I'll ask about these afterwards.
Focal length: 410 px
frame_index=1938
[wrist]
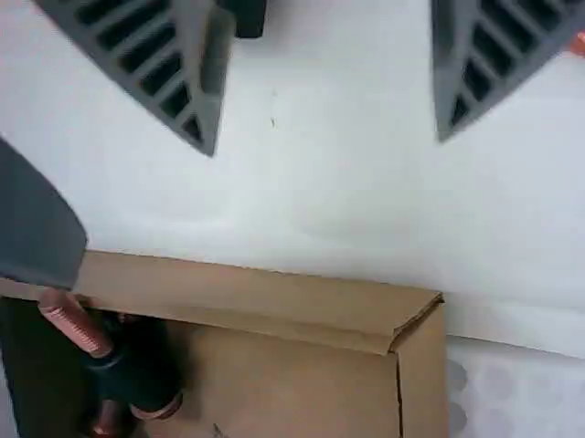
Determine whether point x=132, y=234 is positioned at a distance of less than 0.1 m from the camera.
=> no
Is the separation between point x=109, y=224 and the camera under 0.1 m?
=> no
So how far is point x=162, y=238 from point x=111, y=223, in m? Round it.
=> ~0.03 m
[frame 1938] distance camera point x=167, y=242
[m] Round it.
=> ~0.22 m
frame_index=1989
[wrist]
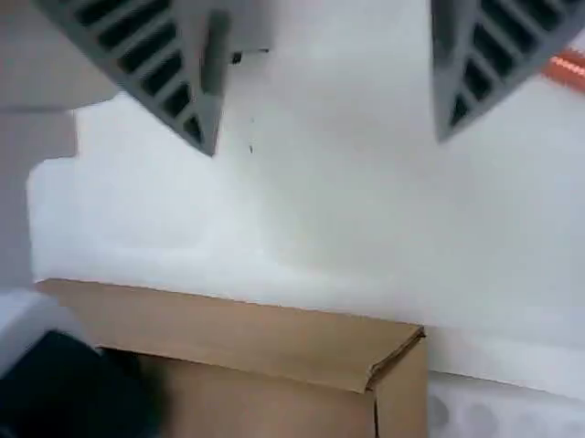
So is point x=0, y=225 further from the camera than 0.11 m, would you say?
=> yes
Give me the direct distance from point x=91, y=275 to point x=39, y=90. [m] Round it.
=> ~0.09 m
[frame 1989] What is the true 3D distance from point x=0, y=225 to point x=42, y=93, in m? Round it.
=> ~0.07 m
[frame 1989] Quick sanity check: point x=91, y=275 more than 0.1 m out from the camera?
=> yes
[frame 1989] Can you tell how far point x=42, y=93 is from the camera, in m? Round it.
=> ~0.20 m
